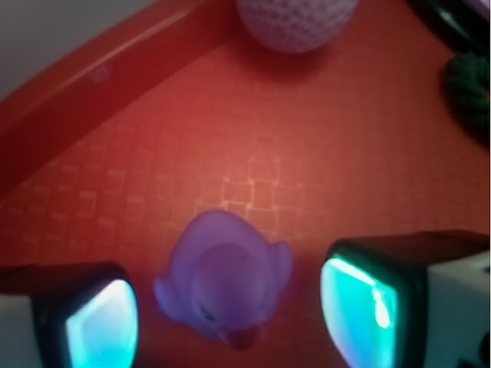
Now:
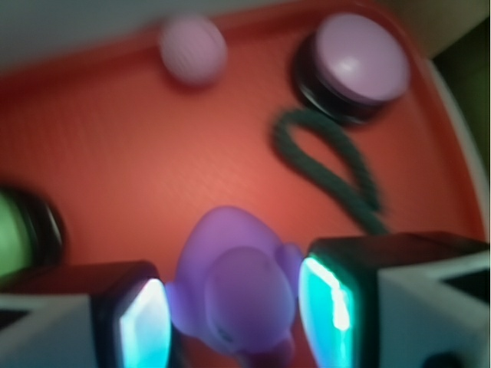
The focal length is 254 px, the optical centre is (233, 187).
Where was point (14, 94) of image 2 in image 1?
[32, 141]
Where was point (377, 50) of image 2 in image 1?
out of view
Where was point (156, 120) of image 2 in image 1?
[304, 121]
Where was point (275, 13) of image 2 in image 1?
out of view
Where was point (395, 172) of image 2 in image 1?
out of view
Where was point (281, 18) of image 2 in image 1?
out of view
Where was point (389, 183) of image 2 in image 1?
out of view
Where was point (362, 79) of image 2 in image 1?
out of view
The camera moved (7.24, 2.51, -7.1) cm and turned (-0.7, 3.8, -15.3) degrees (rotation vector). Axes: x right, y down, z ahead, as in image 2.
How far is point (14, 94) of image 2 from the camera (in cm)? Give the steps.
Match in image 1: (32, 141)
Lens distortion: too large to triangulate
Depth ≈ 13.9 cm
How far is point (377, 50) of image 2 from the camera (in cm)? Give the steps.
Match in image 1: out of view, so can't triangulate
Depth ≈ 16.2 cm
